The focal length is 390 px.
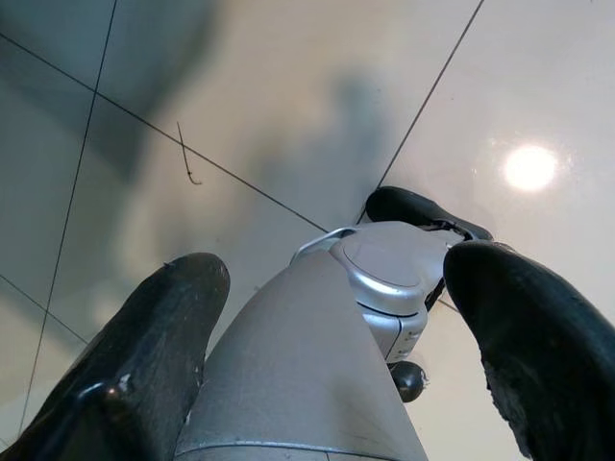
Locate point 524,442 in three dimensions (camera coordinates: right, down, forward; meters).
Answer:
(0.042, 0.042, 0.074)

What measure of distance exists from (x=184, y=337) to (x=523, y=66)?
1.943 ft

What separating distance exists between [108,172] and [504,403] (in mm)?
886

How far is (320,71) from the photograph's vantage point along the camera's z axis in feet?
1.934

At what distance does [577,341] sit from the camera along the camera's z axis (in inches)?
2.48

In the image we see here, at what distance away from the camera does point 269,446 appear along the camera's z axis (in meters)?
0.101

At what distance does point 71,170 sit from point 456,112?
796 mm

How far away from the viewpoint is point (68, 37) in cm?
80.7

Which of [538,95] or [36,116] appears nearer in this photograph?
[538,95]

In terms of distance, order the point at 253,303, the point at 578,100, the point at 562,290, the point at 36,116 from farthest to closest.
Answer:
the point at 36,116 → the point at 578,100 → the point at 253,303 → the point at 562,290

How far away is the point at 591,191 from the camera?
1.700 ft

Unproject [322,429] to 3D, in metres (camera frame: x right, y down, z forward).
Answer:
(0.005, 0.058, 0.108)

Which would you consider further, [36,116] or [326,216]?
[36,116]

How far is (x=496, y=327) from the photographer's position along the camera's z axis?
81 millimetres

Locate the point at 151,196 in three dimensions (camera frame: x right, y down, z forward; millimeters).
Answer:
(-314, -55, 788)

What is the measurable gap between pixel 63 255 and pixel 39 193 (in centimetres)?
15.5

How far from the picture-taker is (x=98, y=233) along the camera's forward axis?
0.856 metres

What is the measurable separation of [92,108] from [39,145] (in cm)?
17.9

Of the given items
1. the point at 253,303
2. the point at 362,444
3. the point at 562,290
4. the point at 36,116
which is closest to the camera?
the point at 562,290

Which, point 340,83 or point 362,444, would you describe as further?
point 340,83

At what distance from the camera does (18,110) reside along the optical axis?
0.887 meters

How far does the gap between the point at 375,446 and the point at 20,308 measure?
1.163 metres

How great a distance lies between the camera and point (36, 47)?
84.3 cm
